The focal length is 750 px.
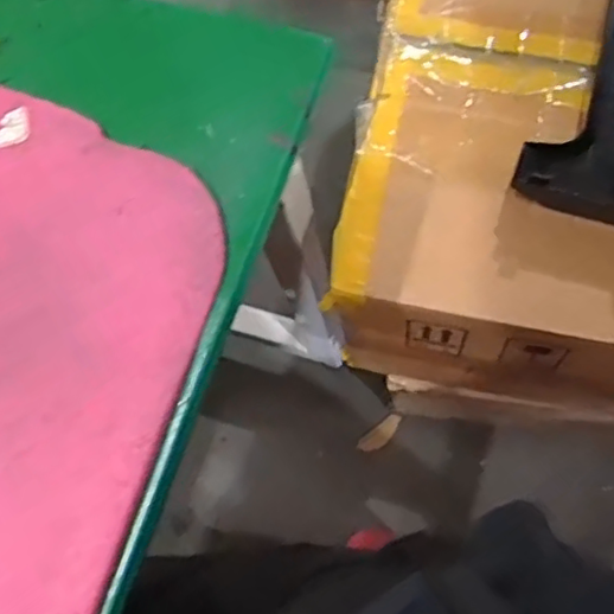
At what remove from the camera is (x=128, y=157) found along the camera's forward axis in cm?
38.9

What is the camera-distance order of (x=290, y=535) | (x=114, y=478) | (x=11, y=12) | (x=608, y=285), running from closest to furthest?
(x=114, y=478) → (x=11, y=12) → (x=608, y=285) → (x=290, y=535)

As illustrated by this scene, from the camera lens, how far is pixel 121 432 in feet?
1.164

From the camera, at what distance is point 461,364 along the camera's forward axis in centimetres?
73.0

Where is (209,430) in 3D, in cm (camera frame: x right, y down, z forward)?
(-14.1, 17.7, 116.3)

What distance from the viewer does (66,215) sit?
384mm

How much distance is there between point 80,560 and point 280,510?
846mm

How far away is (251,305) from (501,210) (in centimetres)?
51.6

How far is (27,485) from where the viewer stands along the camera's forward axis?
35.1 cm

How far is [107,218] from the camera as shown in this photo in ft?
1.251

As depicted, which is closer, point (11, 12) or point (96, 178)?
point (96, 178)

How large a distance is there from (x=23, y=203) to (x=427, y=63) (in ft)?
1.369

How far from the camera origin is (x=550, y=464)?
3.465ft

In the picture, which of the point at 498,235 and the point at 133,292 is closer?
the point at 133,292

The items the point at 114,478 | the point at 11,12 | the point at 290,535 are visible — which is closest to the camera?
the point at 114,478

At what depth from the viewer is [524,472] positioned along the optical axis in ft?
3.500

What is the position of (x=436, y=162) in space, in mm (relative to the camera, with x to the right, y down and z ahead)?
(114, -127, 644)

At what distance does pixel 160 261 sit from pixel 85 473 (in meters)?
0.100

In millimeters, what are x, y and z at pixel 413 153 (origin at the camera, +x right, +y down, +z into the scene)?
(94, -136, 649)

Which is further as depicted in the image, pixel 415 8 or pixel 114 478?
pixel 415 8

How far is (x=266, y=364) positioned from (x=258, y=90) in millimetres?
749

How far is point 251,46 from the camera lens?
406 millimetres

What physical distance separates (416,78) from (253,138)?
1.050 feet
